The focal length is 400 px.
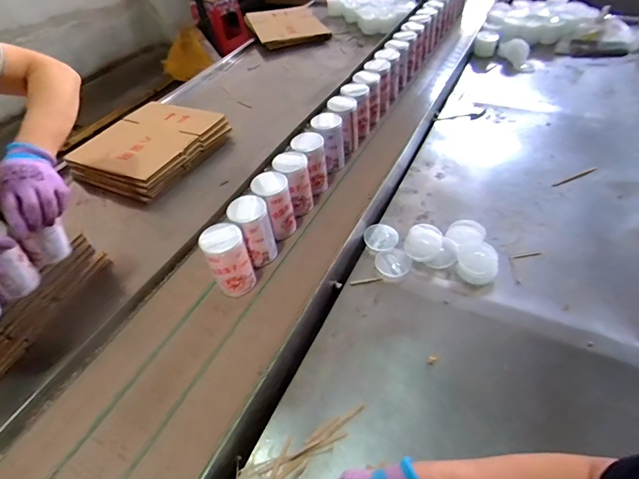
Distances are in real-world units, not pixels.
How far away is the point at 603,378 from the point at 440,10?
1.057m

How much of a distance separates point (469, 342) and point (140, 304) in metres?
0.543

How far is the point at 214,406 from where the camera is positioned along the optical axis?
0.551 metres

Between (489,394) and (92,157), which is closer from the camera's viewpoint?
(489,394)

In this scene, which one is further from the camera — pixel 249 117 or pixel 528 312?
pixel 249 117

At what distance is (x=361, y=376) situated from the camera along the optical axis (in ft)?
1.958

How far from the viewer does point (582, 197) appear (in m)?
0.770

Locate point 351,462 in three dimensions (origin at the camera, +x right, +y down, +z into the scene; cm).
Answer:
(4.2, 29.1, 52.0)

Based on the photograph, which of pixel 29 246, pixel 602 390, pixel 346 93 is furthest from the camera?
pixel 346 93

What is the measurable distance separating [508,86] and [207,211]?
91.6 cm

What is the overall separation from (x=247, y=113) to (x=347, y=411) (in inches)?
35.78

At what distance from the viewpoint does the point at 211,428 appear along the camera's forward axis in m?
0.532

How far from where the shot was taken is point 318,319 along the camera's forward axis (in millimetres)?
652

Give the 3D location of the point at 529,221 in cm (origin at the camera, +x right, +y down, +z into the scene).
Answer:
(39.4, -3.3, 74.7)

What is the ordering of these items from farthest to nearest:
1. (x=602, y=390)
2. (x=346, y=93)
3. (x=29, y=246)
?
1. (x=346, y=93)
2. (x=29, y=246)
3. (x=602, y=390)

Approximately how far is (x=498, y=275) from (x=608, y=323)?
0.163 m

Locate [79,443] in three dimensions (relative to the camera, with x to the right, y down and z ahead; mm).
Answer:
(-318, 270, 528)

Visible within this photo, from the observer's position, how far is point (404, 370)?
591 millimetres

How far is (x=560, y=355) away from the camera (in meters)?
0.567

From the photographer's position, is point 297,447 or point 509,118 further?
point 509,118

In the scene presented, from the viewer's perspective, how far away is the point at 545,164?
86.8 cm

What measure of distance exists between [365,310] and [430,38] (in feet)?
2.967

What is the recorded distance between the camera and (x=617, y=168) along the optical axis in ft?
2.679
